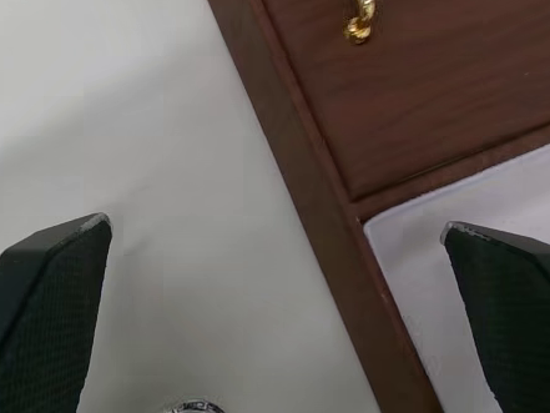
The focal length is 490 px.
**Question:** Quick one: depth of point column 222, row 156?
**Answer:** approximately 118 mm

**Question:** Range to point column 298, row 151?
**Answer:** approximately 101 mm

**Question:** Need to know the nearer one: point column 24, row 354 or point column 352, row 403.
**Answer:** point column 24, row 354

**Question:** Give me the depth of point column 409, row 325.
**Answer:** approximately 116 mm

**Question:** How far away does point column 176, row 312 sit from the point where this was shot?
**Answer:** approximately 107 mm

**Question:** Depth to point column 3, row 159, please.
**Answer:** approximately 110 mm

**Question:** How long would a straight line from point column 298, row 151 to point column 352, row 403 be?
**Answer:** approximately 57 mm

